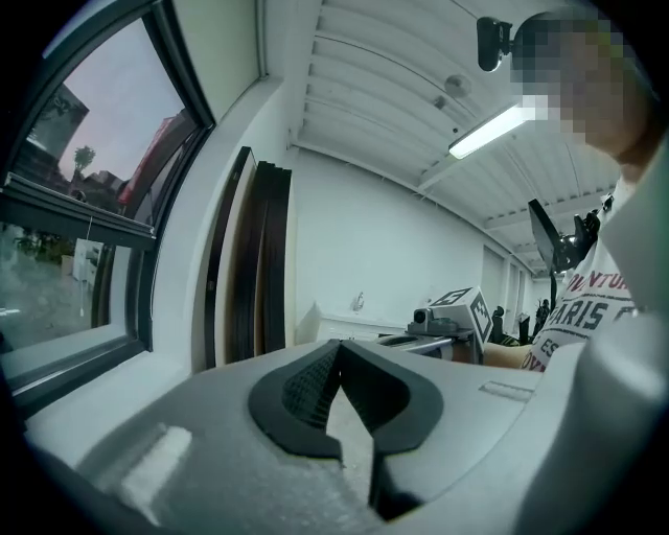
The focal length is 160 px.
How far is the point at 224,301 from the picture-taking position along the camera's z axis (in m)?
0.81

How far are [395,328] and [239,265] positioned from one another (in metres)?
1.53

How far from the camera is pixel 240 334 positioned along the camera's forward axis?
0.84 m

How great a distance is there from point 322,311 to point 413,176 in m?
2.29

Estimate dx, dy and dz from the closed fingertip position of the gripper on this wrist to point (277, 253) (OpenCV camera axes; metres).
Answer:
(-0.364, -0.120, 0.809)

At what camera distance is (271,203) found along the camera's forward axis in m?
0.93

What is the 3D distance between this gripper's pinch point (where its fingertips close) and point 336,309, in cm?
181.7

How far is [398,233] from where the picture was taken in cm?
212.0

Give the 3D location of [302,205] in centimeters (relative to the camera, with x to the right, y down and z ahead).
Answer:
(-41.4, -72.9, 185.0)

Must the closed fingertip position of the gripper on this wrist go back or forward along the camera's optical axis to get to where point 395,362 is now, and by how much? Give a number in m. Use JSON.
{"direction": "back", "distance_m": 0.036}

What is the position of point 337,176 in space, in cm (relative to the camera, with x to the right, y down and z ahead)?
(1.1, -120.1, 197.4)

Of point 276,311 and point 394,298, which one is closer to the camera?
point 276,311

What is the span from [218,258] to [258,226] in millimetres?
305

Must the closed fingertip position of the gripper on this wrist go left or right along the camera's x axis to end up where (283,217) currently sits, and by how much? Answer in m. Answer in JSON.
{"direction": "left", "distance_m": 0.337}

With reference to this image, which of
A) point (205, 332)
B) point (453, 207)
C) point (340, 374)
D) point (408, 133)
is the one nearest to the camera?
point (340, 374)

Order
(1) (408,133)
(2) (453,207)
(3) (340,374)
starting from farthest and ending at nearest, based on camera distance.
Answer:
(2) (453,207), (1) (408,133), (3) (340,374)

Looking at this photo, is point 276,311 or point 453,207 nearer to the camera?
point 276,311

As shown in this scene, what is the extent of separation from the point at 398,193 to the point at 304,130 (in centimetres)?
160.7

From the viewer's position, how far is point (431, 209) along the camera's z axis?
90.88 inches

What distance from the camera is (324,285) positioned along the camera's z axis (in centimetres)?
184.8

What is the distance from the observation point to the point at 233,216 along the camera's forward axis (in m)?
0.81

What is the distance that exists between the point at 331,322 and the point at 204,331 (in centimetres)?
100.0

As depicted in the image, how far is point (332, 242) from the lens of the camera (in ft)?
6.23

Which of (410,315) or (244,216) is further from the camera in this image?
(410,315)

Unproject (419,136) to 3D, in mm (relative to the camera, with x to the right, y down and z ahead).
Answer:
(957, -1475, 1387)

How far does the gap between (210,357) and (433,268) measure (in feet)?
9.04

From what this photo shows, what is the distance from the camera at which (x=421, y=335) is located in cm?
16.7
